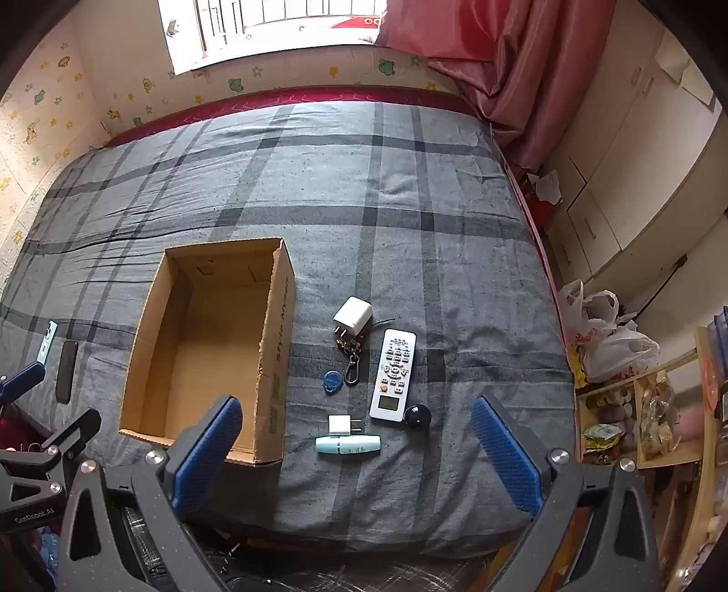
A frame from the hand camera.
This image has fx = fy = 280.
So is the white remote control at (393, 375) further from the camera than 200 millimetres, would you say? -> yes
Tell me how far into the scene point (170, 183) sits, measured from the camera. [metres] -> Approximately 0.62 metres.
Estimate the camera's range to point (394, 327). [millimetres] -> 438 millimetres.
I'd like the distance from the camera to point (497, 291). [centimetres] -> Close to 46 centimetres.
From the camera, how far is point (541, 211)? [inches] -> It's about 43 inches away.
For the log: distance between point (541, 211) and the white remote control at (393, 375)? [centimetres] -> That's roughly 126 centimetres.
